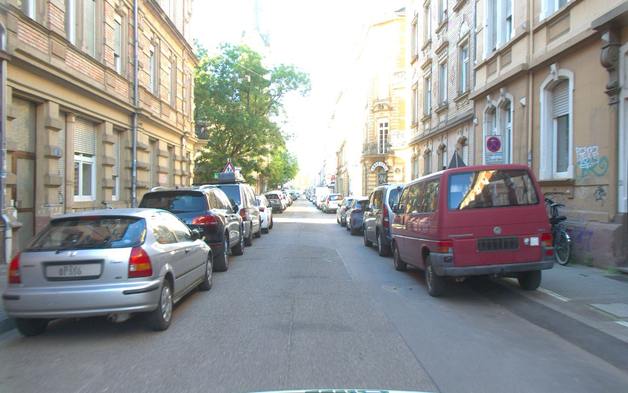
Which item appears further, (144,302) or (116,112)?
(116,112)

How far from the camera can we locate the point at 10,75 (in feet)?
35.7

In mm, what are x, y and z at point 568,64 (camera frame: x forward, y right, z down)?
(11907, 5620, -2762)

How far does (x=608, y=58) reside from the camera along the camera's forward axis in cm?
996

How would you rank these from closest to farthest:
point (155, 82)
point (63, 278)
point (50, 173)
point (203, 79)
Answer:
1. point (63, 278)
2. point (50, 173)
3. point (155, 82)
4. point (203, 79)

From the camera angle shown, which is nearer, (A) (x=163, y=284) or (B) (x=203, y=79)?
(A) (x=163, y=284)

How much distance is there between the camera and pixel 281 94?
4250 cm

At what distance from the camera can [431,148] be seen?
79.9ft

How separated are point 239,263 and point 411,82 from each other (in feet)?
64.3

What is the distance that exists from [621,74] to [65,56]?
41.0ft

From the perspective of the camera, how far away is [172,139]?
24.1 metres

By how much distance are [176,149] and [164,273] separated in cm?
1976

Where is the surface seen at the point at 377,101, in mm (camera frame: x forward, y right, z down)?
(44812, 4927, -7401)

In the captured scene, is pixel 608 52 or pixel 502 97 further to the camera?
pixel 502 97

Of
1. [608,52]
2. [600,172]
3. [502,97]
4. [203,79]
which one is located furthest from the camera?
[203,79]

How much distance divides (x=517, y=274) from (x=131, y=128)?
14.5 m

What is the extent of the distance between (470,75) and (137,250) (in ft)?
51.3

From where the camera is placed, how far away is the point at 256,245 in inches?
638

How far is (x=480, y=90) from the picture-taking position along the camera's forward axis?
55.0 feet

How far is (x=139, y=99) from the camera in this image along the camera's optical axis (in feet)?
61.9

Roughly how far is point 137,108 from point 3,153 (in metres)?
8.20

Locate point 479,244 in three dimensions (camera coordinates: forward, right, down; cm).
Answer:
(781, 238, 72)

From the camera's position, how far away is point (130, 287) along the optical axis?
18.2 ft
